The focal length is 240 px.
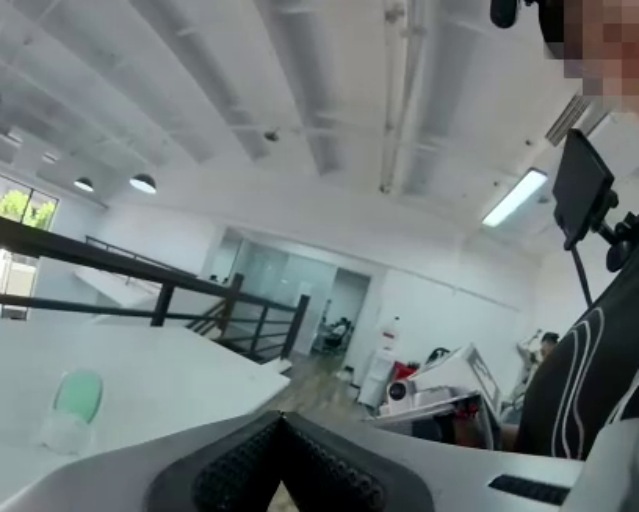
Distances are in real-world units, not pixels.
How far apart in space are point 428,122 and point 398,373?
3.50 m

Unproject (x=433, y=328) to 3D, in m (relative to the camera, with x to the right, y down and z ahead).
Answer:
(2.070, 1.222, 4.044)

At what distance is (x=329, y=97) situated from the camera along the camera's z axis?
334.1 centimetres

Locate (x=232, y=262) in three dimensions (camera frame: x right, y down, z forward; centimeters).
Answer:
(-269.6, 15.0, 708.5)

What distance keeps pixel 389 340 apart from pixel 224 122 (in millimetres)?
5083

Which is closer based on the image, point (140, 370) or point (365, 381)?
point (140, 370)

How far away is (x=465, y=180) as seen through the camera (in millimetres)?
3815

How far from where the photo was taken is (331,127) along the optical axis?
12.836 ft

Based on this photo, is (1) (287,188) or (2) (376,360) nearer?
(2) (376,360)

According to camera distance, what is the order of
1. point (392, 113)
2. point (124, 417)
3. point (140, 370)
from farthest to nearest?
point (392, 113) > point (140, 370) > point (124, 417)

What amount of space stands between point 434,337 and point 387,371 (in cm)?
106.9

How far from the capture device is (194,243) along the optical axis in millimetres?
5408

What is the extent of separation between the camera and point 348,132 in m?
3.77

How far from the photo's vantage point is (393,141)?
11.011ft

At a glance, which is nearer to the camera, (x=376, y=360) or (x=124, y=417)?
(x=124, y=417)

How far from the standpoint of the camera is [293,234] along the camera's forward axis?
197.91 inches

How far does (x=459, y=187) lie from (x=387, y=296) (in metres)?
2.33

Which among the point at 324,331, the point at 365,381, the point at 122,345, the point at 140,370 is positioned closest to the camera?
the point at 140,370

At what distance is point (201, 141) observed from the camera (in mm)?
5274

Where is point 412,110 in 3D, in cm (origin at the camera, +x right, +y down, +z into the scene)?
(116.9, -178.4, 274.4)

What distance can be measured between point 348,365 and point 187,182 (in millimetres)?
6705

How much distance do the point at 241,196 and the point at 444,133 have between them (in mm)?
4256

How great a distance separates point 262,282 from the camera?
23.583 feet
